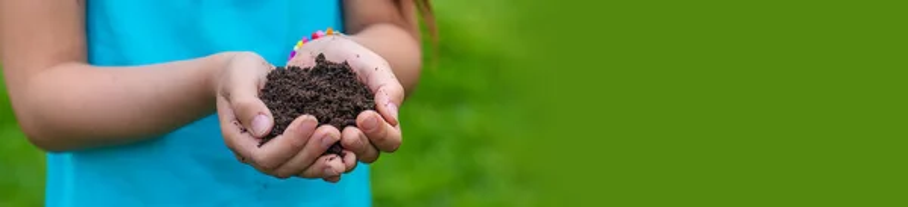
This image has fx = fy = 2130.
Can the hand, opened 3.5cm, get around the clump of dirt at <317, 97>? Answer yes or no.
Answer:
no
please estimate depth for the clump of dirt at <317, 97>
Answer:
159cm
